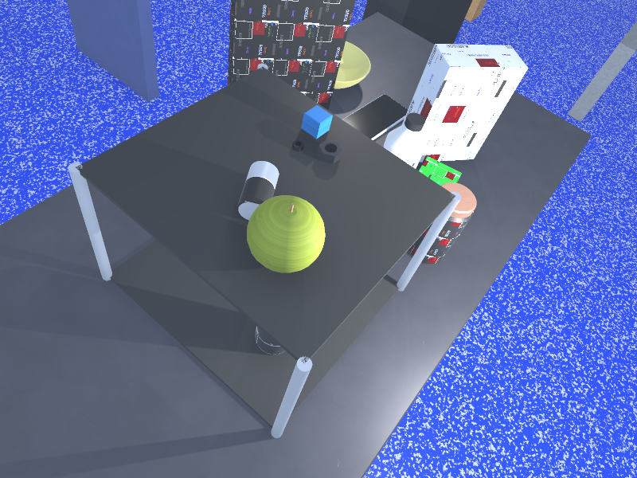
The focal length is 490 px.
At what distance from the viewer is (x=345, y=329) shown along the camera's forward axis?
0.71m

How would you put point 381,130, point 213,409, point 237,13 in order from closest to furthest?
1. point 213,409
2. point 237,13
3. point 381,130

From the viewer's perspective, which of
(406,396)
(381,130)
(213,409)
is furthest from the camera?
(381,130)

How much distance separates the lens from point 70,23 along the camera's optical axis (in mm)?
2335

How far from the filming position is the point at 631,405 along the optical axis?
1.67m

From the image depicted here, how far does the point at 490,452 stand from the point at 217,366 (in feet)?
3.81

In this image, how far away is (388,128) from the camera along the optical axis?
1.01 m

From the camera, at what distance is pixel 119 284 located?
69.3 centimetres

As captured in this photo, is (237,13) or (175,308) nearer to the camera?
(175,308)

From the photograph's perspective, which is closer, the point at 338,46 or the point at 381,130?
the point at 338,46

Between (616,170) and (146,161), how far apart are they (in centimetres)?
252.9

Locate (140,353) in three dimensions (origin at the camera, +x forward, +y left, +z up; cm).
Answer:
(64.6, 23.3, -15.0)

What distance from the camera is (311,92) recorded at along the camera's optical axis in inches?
35.80

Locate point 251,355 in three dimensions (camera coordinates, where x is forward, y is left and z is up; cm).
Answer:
(66.6, 9.1, -15.8)

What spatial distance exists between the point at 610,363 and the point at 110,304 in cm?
174.1

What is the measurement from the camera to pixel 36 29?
2262 mm

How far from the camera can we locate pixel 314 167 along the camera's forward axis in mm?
593

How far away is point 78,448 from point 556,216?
209.5cm

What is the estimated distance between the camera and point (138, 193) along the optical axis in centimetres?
52.3

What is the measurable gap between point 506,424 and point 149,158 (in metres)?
1.43

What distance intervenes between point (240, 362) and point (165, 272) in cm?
17.6

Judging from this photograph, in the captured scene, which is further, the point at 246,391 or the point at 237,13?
the point at 237,13

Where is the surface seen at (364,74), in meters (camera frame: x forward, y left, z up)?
(1.054, -0.098, 0.352)
